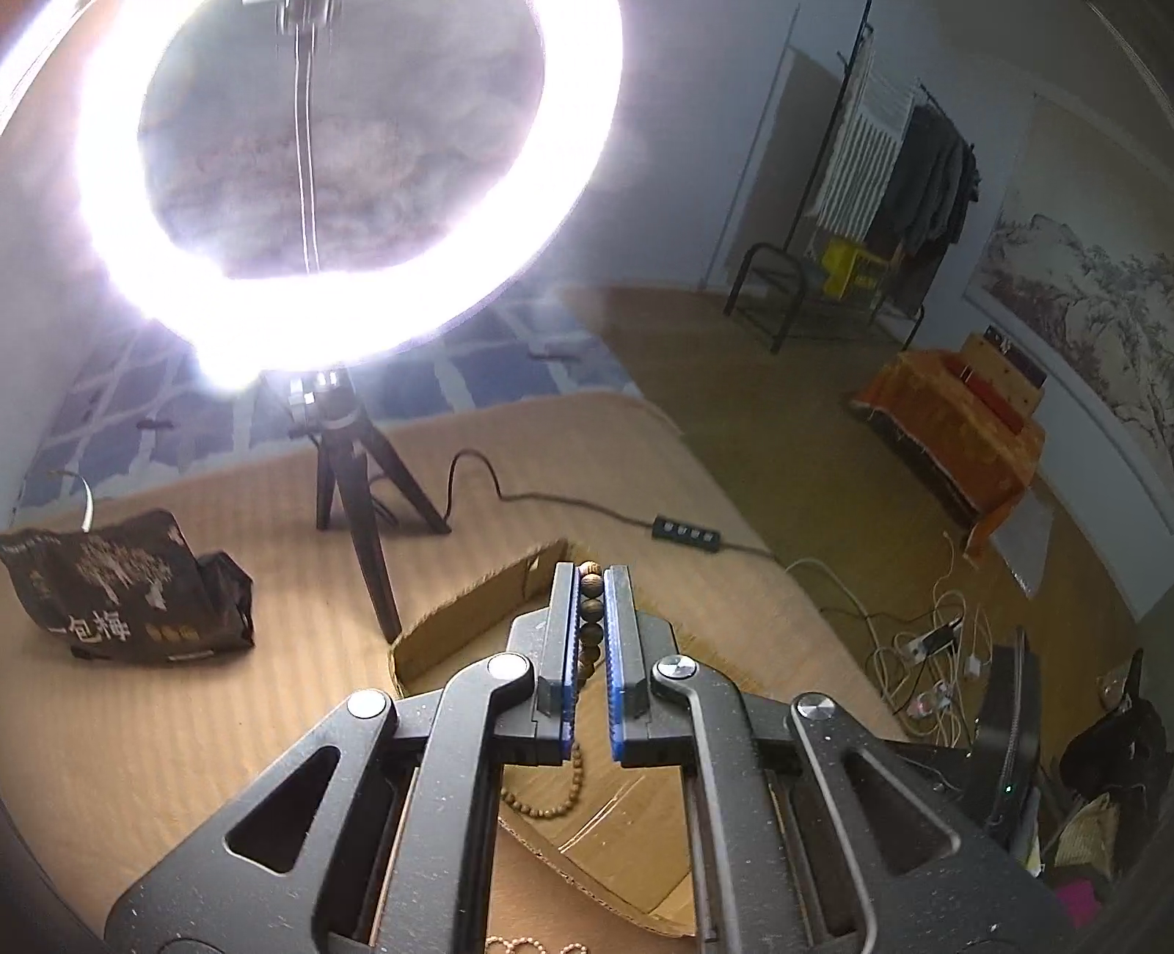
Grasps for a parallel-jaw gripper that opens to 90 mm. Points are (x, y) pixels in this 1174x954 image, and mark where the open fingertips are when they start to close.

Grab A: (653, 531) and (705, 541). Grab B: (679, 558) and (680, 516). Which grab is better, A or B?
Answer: B

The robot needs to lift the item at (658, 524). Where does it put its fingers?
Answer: [[641, 526], [724, 548]]

